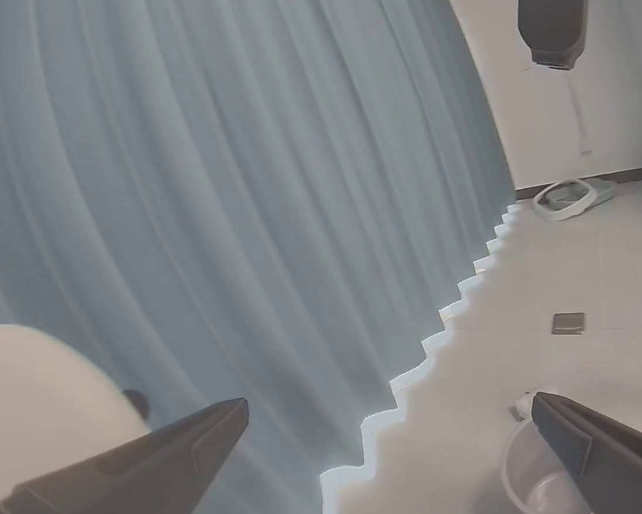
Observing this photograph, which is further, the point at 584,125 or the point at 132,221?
the point at 584,125

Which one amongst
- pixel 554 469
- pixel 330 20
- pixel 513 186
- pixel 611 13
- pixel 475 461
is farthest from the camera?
pixel 513 186

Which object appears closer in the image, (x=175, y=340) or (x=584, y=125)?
(x=175, y=340)

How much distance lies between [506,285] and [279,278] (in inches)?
41.32

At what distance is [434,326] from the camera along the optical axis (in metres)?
1.106

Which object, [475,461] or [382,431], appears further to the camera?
[382,431]

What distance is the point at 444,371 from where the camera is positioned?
0.968 m

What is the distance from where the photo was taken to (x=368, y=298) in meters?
0.930

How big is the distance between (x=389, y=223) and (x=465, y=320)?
0.551 m

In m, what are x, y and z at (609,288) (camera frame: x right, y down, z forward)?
(1.086, 0.129, 0.824)

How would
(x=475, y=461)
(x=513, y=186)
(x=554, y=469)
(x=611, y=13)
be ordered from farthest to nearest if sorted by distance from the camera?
(x=513, y=186), (x=611, y=13), (x=475, y=461), (x=554, y=469)

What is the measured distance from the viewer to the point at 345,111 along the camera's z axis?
877mm

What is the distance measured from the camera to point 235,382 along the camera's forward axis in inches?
24.98

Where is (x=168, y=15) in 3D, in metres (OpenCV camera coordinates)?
(-0.380, -0.545, 0.565)

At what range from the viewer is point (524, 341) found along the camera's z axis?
876 millimetres

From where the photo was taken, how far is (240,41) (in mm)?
620

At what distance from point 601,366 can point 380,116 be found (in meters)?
1.105

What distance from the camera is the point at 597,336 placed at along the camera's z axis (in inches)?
27.45

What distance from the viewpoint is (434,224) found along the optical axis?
116.6 cm

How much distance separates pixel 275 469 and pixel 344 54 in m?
1.158

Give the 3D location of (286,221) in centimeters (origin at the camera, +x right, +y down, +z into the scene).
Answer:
(-8.5, -8.6, 74.2)

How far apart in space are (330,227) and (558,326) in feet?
2.834

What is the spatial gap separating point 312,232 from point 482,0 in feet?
7.303
